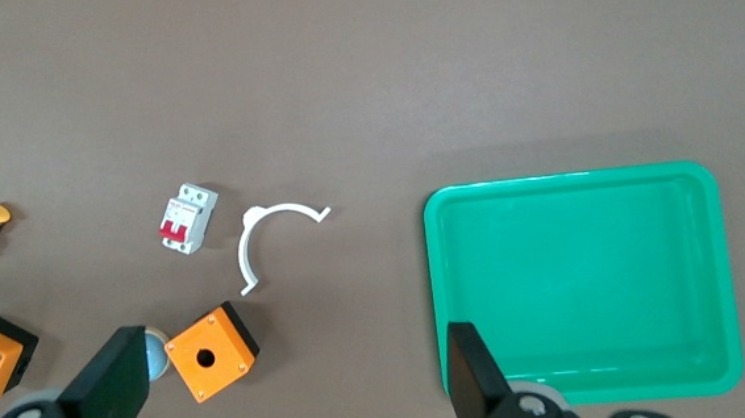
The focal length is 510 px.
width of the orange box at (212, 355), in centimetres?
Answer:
8.9 cm, roughly.
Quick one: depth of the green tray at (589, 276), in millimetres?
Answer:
Somewhere near 605 mm.
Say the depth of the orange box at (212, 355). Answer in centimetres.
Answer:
About 59.0 cm from the camera.
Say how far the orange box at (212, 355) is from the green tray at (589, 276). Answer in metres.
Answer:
Around 0.455 m.
